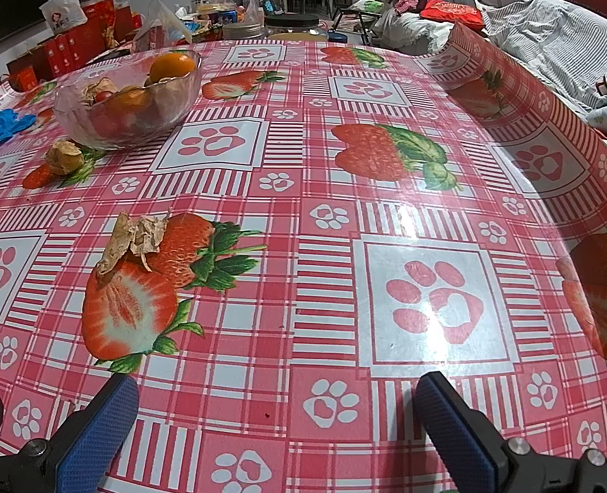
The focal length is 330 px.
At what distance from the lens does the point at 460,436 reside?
71 millimetres

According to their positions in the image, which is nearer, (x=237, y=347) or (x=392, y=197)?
(x=237, y=347)

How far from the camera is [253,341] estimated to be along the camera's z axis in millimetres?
121

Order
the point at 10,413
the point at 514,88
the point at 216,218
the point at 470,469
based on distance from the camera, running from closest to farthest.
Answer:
the point at 470,469
the point at 10,413
the point at 216,218
the point at 514,88

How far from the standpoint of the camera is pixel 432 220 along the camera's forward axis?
17.3 centimetres

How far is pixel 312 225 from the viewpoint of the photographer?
0.539 feet

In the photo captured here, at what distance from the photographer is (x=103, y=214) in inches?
6.61

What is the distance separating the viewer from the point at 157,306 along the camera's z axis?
0.129 metres

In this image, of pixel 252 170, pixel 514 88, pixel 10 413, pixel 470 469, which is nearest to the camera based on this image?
pixel 470 469

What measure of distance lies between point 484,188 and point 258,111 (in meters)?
0.181

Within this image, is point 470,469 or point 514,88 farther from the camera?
point 514,88

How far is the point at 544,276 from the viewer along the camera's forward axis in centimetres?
15.0

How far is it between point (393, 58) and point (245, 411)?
458 millimetres

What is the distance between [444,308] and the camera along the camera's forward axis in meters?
0.135

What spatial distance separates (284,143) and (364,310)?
0.134 meters

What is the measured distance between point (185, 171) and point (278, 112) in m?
0.101

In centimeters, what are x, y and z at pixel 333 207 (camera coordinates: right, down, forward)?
(1.6, -2.1, 17.4)

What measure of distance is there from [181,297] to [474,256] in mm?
146

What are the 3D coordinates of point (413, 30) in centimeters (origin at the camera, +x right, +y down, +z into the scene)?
(68.2, -131.9, 159.4)

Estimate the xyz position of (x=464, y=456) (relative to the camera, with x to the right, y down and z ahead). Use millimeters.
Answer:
(44, 54, 66)

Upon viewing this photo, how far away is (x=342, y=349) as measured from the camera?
4.75 inches

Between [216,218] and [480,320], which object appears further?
[216,218]

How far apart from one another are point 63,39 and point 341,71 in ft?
6.696
